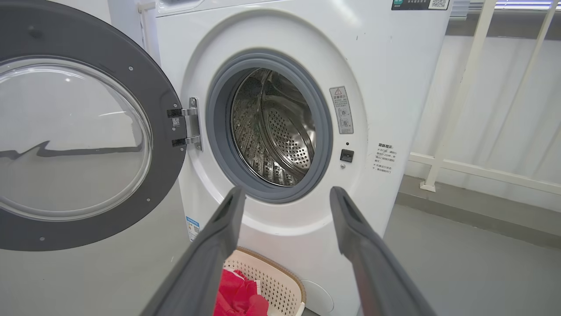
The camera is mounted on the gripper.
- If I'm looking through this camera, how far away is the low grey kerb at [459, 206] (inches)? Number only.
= 40.1
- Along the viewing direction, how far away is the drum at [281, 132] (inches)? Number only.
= 34.5
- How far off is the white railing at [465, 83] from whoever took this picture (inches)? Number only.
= 37.0
